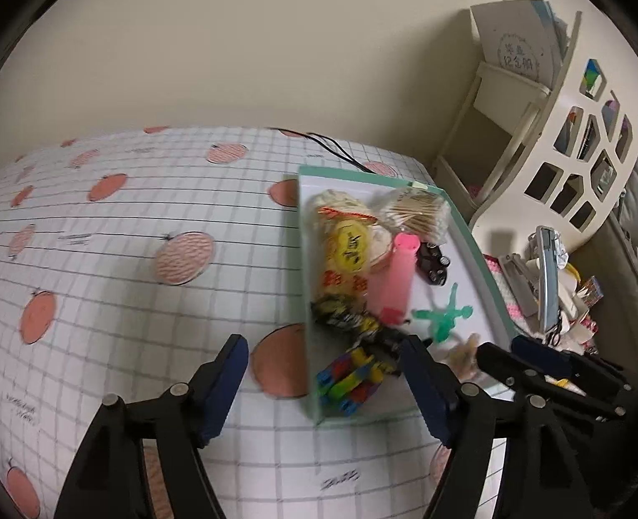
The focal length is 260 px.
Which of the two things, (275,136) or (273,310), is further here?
(275,136)

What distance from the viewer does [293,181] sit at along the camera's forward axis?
13.55 inches

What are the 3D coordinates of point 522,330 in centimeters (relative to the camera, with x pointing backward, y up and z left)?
(-27.2, -9.8, -29.4)

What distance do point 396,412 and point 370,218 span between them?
180 millimetres

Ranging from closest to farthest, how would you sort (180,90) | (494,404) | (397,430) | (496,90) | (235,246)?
1. (494,404)
2. (397,430)
3. (235,246)
4. (496,90)
5. (180,90)

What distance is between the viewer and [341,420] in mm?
167

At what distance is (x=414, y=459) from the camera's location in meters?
0.152

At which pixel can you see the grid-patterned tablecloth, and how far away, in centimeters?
[115,244], 22.0 centimeters

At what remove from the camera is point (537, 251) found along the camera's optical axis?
0.360 meters

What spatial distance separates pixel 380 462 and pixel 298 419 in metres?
0.076

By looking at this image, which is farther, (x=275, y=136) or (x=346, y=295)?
(x=275, y=136)

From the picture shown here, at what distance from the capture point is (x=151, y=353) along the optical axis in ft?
0.544

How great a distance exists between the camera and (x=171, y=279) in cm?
21.3

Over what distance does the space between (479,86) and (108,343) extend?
0.732 meters

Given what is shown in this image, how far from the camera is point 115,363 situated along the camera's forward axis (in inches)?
5.88

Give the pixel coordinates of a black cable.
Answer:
(331, 146)

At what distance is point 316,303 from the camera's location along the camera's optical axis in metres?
0.204

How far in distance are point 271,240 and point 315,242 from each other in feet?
0.152

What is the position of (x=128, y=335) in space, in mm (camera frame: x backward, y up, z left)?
(-168, -63, 164)
